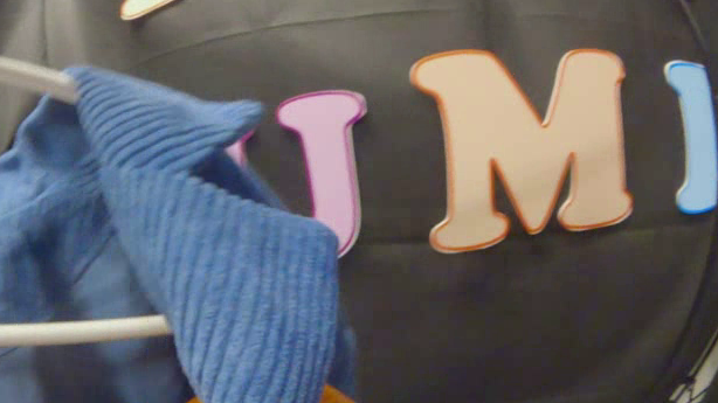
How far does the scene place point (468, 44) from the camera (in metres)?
0.494

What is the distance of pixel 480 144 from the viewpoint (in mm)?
511

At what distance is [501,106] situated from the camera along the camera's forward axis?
19.68 inches

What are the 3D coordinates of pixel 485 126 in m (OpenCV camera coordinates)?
(0.186, -0.119, 0.507)

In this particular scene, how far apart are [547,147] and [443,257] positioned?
9.49 inches

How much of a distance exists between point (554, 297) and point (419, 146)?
342 millimetres

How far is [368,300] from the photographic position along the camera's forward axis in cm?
55.2

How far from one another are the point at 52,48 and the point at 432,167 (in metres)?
0.882

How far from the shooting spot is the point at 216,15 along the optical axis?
53.5 cm

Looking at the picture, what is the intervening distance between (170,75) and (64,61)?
0.336m

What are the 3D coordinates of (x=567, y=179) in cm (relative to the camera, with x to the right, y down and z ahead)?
(31.9, -4.0, 50.1)

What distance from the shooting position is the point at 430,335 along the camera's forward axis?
21.48 inches

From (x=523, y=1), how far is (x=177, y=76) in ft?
1.952

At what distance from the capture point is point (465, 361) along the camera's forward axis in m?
0.541

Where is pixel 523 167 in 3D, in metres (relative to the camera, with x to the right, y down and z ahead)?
(0.242, -0.056, 0.508)

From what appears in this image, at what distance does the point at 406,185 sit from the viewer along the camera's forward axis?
1.745 ft

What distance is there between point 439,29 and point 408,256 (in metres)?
0.381

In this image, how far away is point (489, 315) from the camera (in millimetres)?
534
